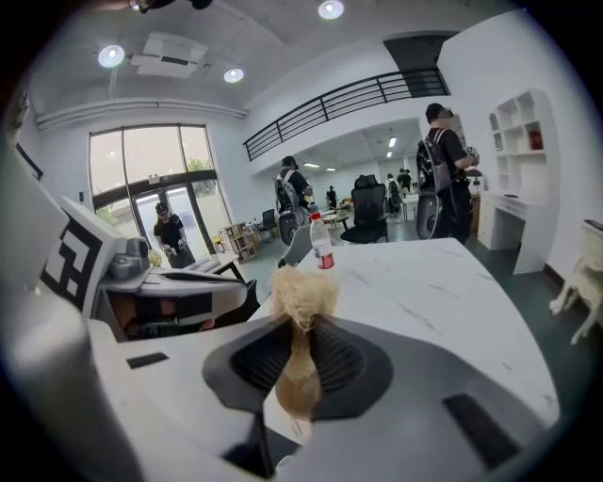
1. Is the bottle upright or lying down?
Upright
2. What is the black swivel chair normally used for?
It is normally used for sitting at a desk or table.
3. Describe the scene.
A gripper holds a pale, fluffy-topped object in front of a white marbled table in a bright, high-ceilinged room. Several people in dark clothes and caps stand around the room, some wearing large backpacks. There are glass doors on the left, a railed balcony above and white shelves on the right.
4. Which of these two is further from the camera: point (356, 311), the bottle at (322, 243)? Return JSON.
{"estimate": "bottle at (322, 243)"}
